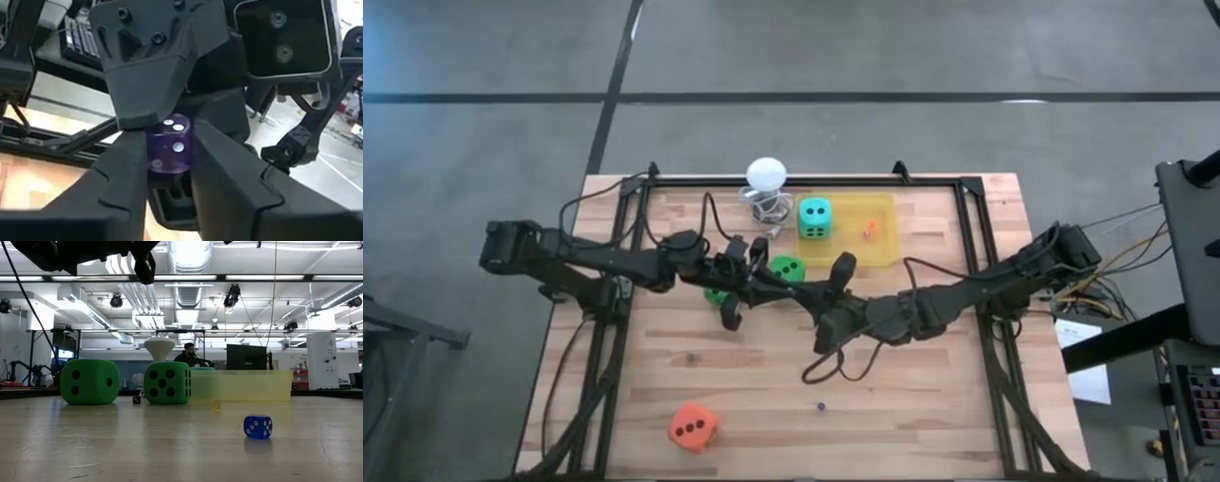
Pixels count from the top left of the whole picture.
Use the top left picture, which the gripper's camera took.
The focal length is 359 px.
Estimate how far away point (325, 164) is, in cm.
374.7
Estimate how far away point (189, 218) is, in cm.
19.5
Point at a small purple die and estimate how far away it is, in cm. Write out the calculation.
Pixel: (169, 144)
Edges: (169, 117), (169, 174)
Span in pixels = 174 - 117 = 57 px
True span ≈ 1.7 cm
Distance from the camera = focal length × true span / span in pixels = 359 × 1.7 / 57 = 10.7 cm
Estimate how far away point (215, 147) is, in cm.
8.6
